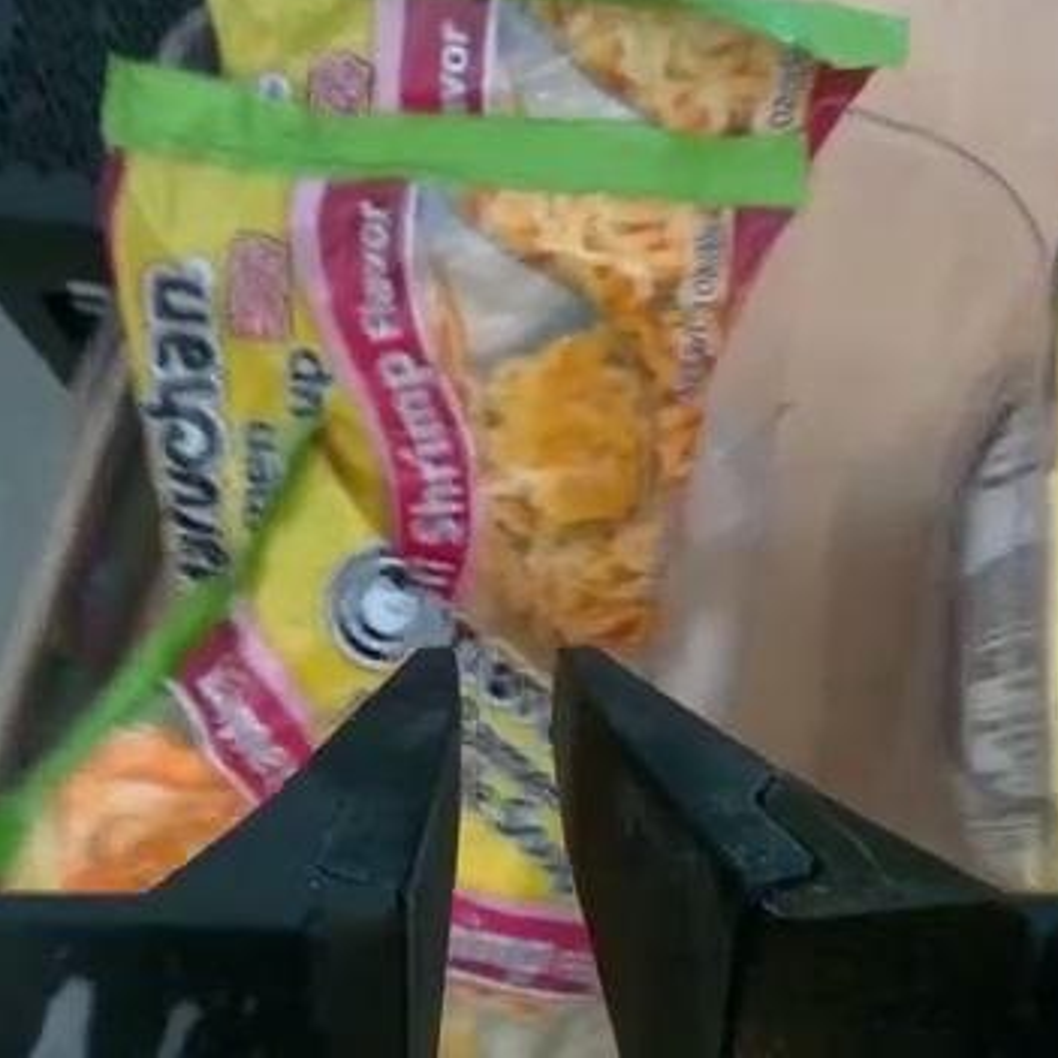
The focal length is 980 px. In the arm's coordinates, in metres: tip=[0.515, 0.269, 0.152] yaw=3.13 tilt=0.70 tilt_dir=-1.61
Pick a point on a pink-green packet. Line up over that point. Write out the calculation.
Pink-green packet: at (501, 682)
Going straight down, the gripper lands at: (482, 774)
Gap right in the image ≈ 0.004 m
Gap up in the image ≈ 0.016 m
Image right, in the arm's axes = (cos(yaw), sin(yaw)) = (cos(3.13), sin(3.13)) = (-1.000, 0.012)
Image up, in the arm's axes = (-sin(yaw), cos(yaw)) = (-0.012, -1.000)
Move = gap right × image right + gap up × image up = 0.004 × (-1.000, 0.012) + 0.016 × (-0.012, -1.000) = (-0.004, -0.016) m
New position = tip + move = (0.515, 0.269) + (-0.004, -0.016) = (0.511, 0.253) m
Length of the move = √((-0.004)² + (-0.016)²) = 0.016 m
Lined up already (within 0.02 m)? 0.016 < 0.02, so yes
